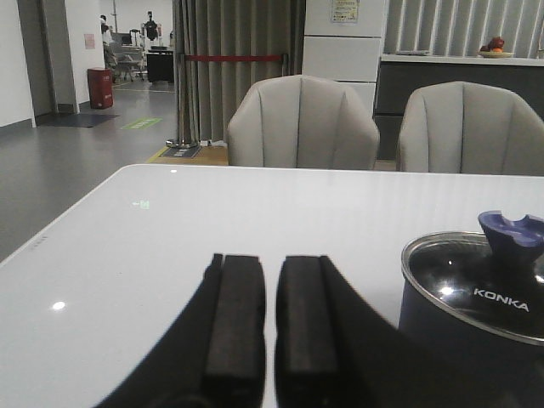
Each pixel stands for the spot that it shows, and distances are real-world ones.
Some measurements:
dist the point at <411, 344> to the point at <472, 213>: 711 mm
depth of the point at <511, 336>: 276 mm
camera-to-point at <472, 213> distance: 715 mm
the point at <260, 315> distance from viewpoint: 91 mm
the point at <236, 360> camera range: 77 mm
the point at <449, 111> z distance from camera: 1356 mm
